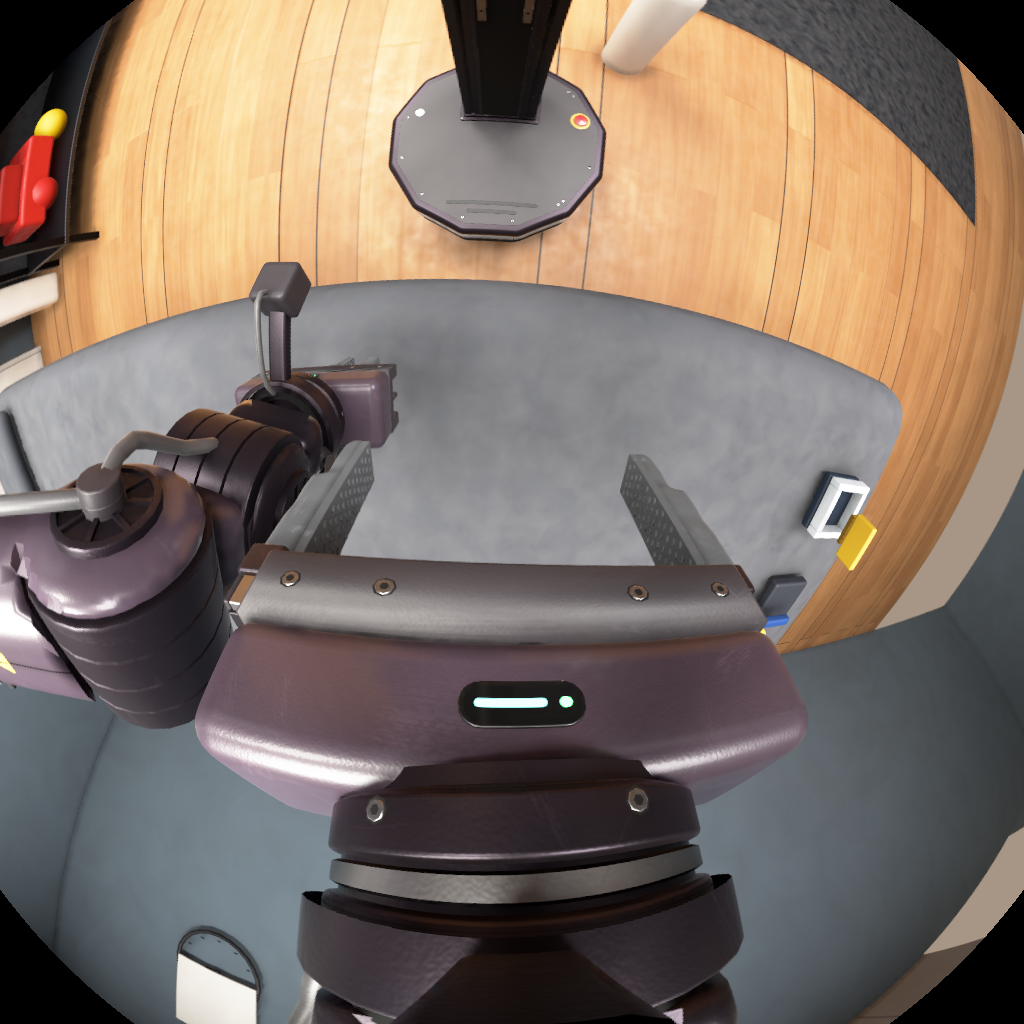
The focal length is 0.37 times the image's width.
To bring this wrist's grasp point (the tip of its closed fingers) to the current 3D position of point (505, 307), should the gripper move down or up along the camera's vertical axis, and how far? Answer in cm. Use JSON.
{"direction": "up", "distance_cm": 18.3}

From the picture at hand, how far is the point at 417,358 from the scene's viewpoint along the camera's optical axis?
1.177 feet

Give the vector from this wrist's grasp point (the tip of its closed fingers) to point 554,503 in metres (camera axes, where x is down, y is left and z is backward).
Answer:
(0.009, -0.057, -0.305)

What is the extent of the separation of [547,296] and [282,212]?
1.146 metres

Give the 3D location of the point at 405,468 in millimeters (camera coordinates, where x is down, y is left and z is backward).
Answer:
(-50, 123, -431)

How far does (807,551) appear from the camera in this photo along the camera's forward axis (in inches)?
21.66

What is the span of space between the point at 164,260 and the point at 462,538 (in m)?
1.592

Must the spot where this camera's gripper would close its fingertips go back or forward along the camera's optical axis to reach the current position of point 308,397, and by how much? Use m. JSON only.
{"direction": "forward", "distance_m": 0.019}

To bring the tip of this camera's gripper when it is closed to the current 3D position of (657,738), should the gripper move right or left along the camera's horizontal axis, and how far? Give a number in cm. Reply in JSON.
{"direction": "right", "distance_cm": 2.7}

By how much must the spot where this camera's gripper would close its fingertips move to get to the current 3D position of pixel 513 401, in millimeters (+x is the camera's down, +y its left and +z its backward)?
(-96, -7, -229)

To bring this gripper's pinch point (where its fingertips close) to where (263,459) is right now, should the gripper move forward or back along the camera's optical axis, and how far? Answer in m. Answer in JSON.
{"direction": "back", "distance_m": 0.035}

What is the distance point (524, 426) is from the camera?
40.8cm

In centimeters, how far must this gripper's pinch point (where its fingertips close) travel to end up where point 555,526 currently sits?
33.3

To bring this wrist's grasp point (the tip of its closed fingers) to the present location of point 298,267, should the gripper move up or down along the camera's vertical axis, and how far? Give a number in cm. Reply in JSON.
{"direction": "up", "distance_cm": 10.3}

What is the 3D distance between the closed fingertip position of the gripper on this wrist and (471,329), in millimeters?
247

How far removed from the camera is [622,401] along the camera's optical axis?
1.293ft

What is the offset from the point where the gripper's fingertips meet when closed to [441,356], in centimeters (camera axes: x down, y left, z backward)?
(-13.6, 6.6, -19.7)

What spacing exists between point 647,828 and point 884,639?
460.7 cm

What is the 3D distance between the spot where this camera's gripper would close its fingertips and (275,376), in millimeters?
137

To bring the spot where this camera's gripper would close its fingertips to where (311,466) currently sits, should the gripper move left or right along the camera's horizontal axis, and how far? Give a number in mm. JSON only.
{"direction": "left", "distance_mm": 101}
